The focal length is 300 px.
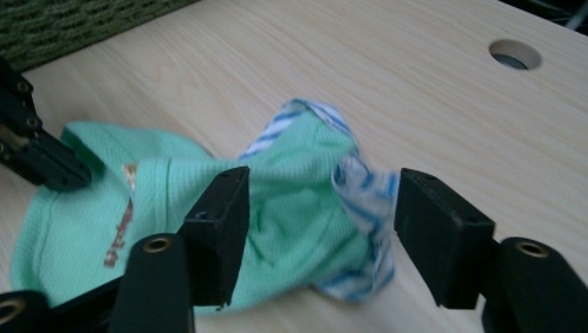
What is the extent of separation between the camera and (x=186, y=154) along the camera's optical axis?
0.219 m

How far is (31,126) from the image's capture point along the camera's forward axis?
178 millimetres

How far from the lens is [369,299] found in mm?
174

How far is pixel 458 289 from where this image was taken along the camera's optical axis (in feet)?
0.235

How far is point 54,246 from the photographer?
0.190 metres

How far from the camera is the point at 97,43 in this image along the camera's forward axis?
30.5 cm

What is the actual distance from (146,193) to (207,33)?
21.2cm

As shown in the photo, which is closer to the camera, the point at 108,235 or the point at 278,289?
the point at 278,289

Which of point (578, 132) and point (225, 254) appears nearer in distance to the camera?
point (225, 254)

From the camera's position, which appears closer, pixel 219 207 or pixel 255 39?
pixel 219 207

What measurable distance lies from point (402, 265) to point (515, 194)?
0.333 feet

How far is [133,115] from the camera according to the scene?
25.0 centimetres

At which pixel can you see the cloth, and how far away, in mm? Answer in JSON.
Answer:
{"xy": [296, 199], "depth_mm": 181}

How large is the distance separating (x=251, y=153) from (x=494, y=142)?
190 mm

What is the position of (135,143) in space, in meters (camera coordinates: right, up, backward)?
(-0.112, 0.016, -0.213)

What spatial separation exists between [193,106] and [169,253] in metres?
0.214

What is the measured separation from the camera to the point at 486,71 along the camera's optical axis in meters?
0.282

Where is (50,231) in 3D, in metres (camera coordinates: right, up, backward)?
(-0.159, -0.042, -0.196)
